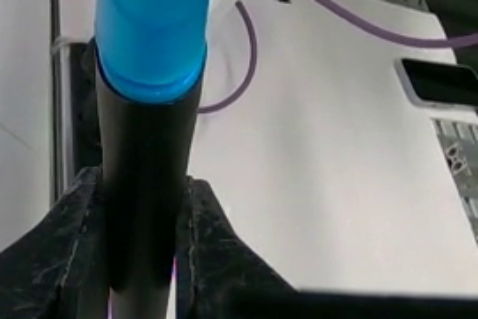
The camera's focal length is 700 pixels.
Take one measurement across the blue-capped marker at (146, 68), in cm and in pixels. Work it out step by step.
Actual size ≈ 1.6 cm
Opposite edges: (99, 63), (202, 74)
Size in the image = √((202 - 99)² + (74 - 63)²) = 104 px
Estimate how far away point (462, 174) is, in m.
0.879
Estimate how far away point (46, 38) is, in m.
0.733
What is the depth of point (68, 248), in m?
0.098
